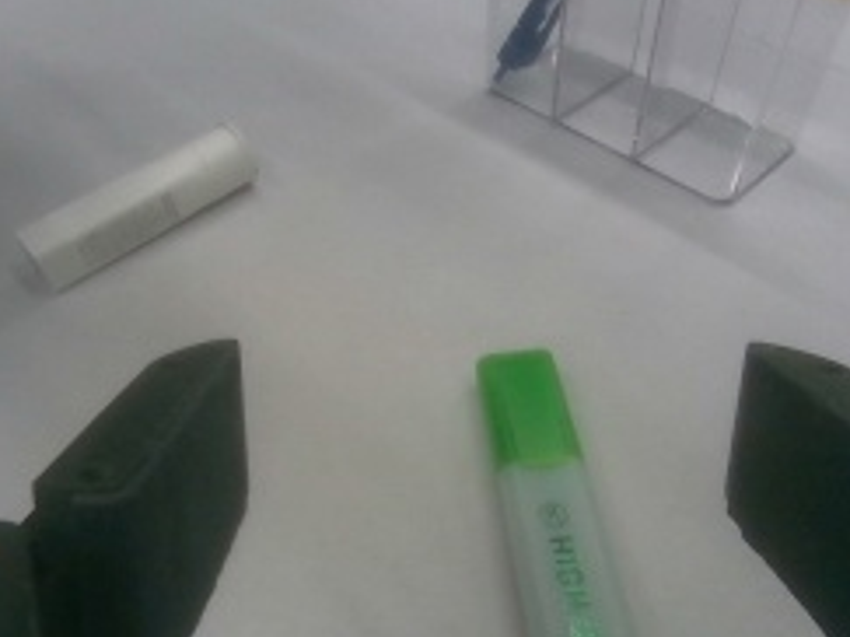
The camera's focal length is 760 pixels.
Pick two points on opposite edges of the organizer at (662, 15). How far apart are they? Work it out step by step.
Actual size ≈ 13.0 cm
Edges: (494, 59), (827, 59)
Apparent size = 827 - 494 = 333 px
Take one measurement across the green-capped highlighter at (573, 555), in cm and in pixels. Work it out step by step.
Actual size ≈ 2.3 cm
Edges: (515, 568), (607, 548)
Apparent size = √((607 - 515)² + (568 - 548)²) = 94 px
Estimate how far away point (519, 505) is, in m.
0.197
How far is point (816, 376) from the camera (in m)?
0.088
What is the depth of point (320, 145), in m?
0.326
